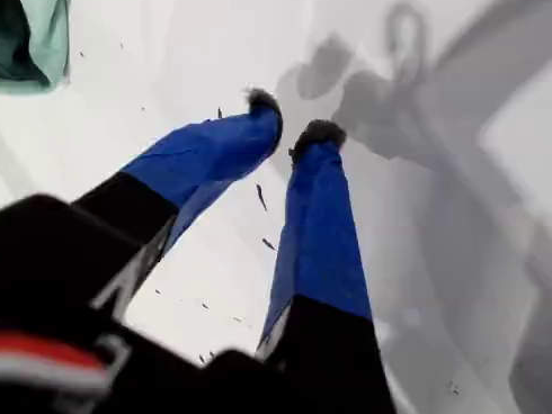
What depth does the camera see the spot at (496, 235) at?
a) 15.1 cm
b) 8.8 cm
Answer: a) 15.1 cm
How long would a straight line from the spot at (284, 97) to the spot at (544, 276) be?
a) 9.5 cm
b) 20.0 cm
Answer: a) 9.5 cm
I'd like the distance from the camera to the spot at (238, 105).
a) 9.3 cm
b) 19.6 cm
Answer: b) 19.6 cm
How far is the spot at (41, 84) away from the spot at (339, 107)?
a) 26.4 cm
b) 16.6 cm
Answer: b) 16.6 cm
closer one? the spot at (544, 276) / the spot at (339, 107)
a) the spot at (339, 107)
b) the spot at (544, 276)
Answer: b) the spot at (544, 276)
